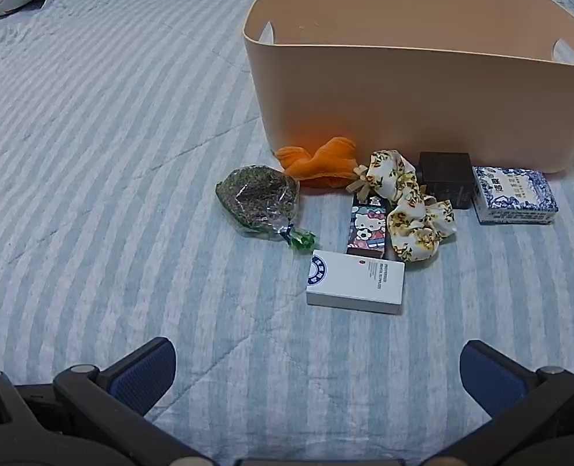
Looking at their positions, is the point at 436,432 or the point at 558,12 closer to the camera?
the point at 436,432

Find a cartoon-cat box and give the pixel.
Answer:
(369, 229)

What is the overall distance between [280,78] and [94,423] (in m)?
0.267

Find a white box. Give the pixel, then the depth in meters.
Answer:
(357,281), 0.268 meters

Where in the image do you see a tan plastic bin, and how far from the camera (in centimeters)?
(424, 105), 28.9 centimeters

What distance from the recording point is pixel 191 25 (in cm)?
57.5

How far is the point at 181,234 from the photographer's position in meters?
0.321

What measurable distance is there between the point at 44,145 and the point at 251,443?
0.375m

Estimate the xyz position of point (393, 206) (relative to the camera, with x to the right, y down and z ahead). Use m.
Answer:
(0.073, -0.018, 0.294)

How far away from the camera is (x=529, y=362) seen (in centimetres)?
24.3

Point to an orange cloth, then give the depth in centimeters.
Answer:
(319, 160), 31.3 centimeters

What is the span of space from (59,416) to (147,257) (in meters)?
0.235

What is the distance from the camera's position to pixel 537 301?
0.868 ft

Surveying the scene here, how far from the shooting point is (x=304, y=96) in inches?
11.88

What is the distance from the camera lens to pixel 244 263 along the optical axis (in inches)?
11.84

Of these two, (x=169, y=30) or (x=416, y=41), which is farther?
(x=169, y=30)

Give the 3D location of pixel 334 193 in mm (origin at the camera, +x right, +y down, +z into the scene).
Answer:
(37, -31, 337)

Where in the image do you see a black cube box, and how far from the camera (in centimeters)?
(447, 177), 30.4 centimeters

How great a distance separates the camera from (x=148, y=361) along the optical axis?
4.89 inches

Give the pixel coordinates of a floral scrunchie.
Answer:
(412, 215)

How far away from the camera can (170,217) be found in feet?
1.089

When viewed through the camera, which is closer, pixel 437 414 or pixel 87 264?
pixel 437 414

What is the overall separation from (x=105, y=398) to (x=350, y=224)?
0.226 metres
